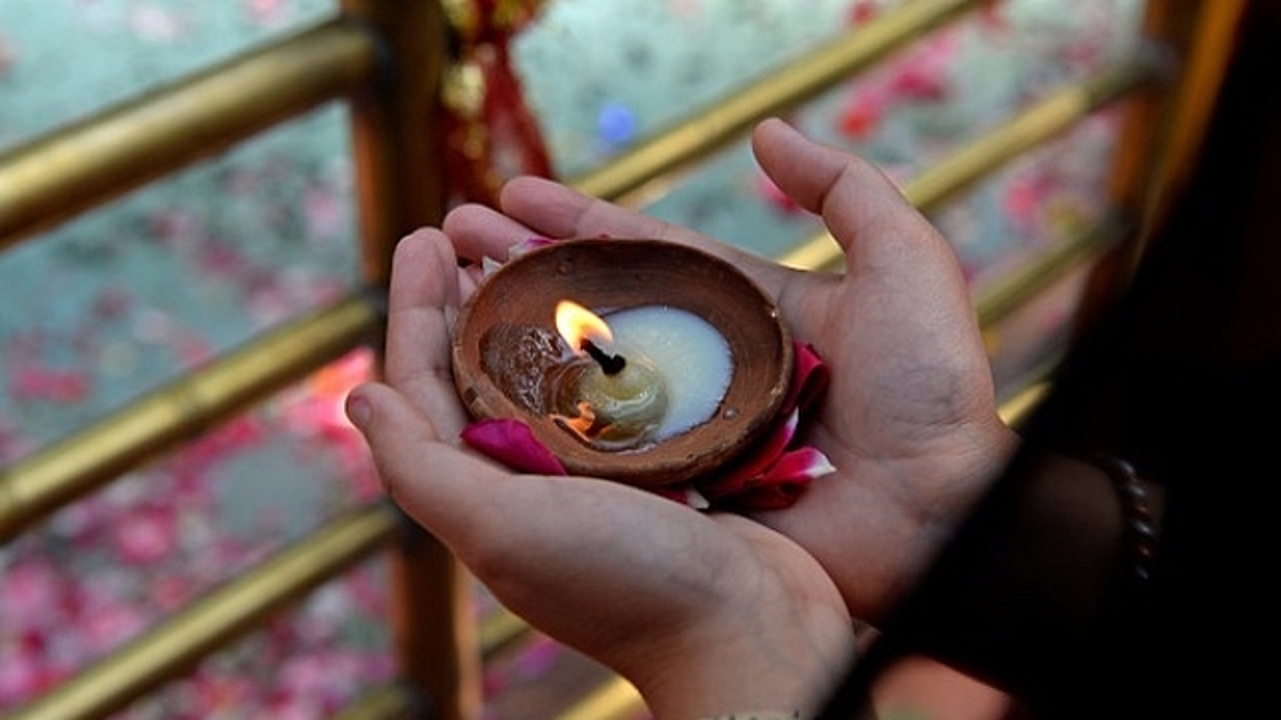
the terracotta diya length estimate	9.2 cm
Euclidean distance the terracotta diya at 625,359 to the black bracelet at 1133,517	16.8 cm
width (the terracotta diya)	6.6 cm
